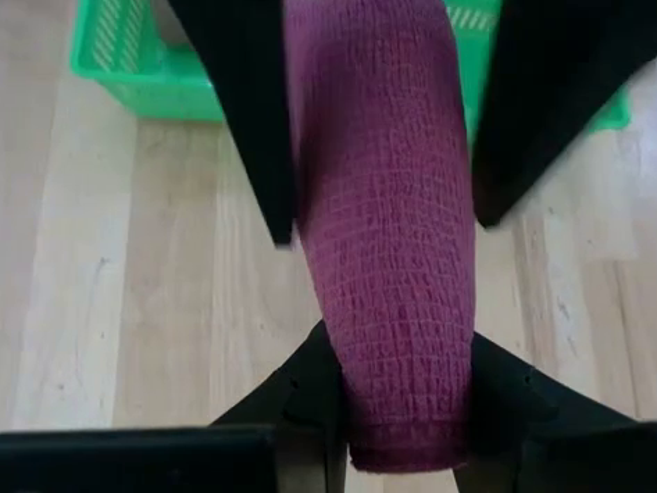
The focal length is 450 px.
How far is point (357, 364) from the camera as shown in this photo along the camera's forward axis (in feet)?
0.25

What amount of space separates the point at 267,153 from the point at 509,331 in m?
0.24

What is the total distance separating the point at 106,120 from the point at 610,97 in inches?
10.83

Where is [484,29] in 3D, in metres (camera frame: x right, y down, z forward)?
(0.113, -0.157, 0.322)

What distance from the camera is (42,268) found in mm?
252

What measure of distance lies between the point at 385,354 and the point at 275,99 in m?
0.05

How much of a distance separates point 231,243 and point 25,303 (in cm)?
11.2

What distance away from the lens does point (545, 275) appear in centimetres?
28.8

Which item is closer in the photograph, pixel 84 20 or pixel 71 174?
pixel 84 20

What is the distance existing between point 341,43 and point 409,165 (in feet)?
0.10

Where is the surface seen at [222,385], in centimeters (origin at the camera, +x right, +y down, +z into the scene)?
(-5.8, 7.6, 24.9)

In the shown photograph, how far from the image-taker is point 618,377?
0.28m

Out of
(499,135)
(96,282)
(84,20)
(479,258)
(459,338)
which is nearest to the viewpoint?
(459,338)

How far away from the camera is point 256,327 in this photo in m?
0.26

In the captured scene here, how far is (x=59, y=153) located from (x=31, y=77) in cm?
5.4

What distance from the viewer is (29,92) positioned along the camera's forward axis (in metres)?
0.28

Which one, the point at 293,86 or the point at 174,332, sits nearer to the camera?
the point at 293,86

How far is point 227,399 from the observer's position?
0.810 ft

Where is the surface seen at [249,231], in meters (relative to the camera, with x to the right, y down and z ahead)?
(-0.047, -0.009, 0.272)

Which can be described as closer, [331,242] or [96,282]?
[331,242]

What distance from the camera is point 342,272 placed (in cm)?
8.3

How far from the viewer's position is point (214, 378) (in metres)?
0.25

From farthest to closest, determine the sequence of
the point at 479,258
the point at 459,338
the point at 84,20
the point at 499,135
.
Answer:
the point at 479,258 > the point at 84,20 > the point at 499,135 > the point at 459,338
